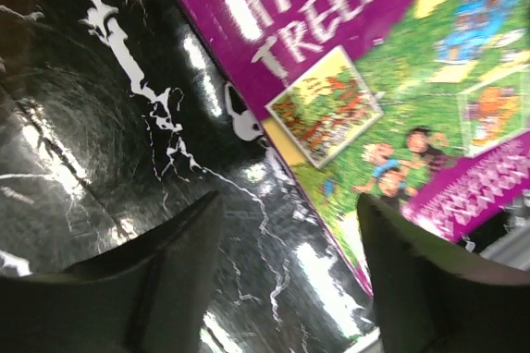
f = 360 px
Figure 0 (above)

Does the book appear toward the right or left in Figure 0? right
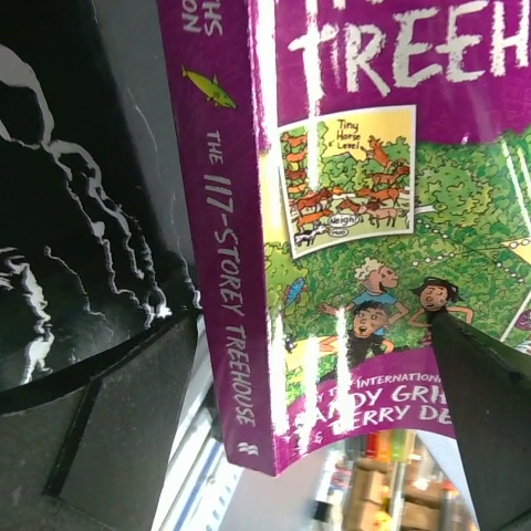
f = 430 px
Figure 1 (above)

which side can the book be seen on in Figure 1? right
